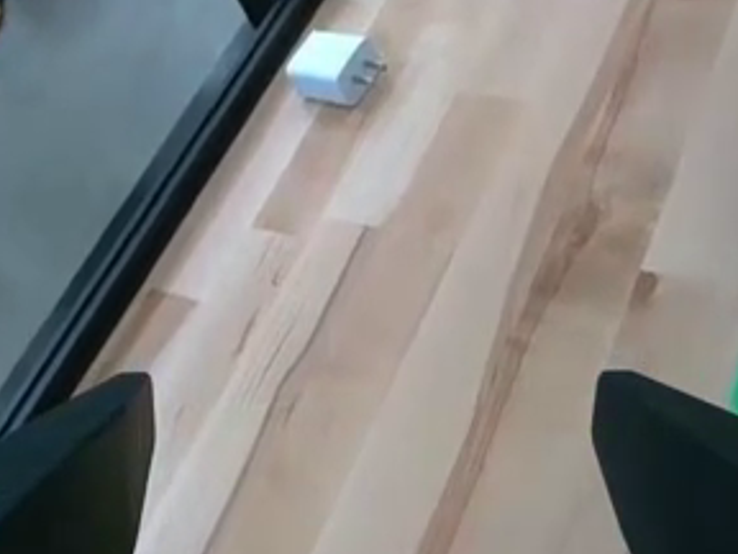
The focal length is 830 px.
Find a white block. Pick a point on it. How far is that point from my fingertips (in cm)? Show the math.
Where the fingertips would meet: pixel (379, 401), depth: about 11.0 cm
White block: pixel (336, 65), depth: about 49.9 cm
Ahead = object depth - fingertip depth = 49.9 - 11.0 = 38.9 cm
Right of the fingertips: about 1.1 cm
Down from the fingertips: about -13.4 cm
Straight-line distance = sqrt(ahead^2 + right^2 + down^2) = sqrt(38.9^2 + 1.1^2 + (-13.4)^2) = 41.2 cm
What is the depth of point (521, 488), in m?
0.33
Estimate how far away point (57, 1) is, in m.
2.91
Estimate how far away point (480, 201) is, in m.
0.43
